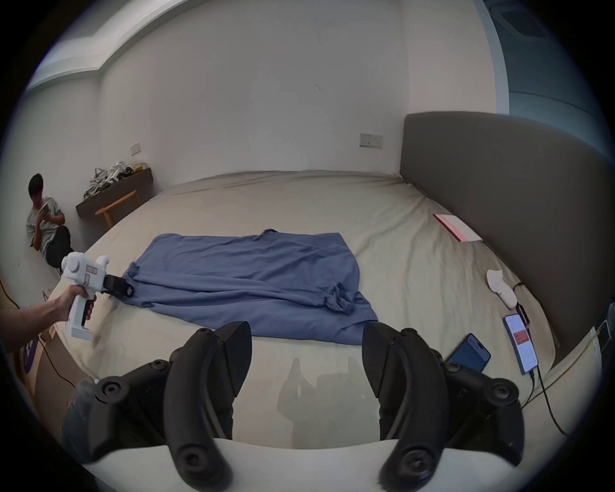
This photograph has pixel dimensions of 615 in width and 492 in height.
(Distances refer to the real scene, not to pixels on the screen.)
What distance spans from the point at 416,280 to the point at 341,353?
25.1 centimetres

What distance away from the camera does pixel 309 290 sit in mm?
367

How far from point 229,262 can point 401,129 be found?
1415 millimetres

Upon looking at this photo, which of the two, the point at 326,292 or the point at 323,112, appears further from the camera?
the point at 323,112

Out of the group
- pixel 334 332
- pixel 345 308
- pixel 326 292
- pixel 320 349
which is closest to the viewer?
pixel 320 349

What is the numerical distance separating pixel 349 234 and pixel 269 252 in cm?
24.4

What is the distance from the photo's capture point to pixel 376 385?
0.077 meters

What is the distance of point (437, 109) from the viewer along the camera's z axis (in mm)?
658

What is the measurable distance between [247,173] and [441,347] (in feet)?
4.721

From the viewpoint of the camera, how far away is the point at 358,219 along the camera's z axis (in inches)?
24.33

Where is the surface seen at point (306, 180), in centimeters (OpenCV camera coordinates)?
(-0.9, -39.2, 104.1)

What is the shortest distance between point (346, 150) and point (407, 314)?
48.05 inches

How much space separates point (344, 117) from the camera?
1.056 m

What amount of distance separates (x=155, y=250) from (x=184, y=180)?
1166mm

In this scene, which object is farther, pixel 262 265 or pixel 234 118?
pixel 234 118

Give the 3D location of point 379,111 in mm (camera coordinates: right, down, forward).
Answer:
(513, -967, 1005)

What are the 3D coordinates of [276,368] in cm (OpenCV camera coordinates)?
(-4.8, 18.7, 23.5)

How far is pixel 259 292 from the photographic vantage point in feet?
1.175

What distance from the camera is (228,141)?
115.4cm

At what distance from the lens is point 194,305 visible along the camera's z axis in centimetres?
32.8

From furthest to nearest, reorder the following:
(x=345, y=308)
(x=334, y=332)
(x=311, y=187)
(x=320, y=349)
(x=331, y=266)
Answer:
(x=311, y=187) → (x=331, y=266) → (x=345, y=308) → (x=334, y=332) → (x=320, y=349)

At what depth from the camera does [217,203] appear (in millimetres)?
811

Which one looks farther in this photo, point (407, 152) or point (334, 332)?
point (407, 152)
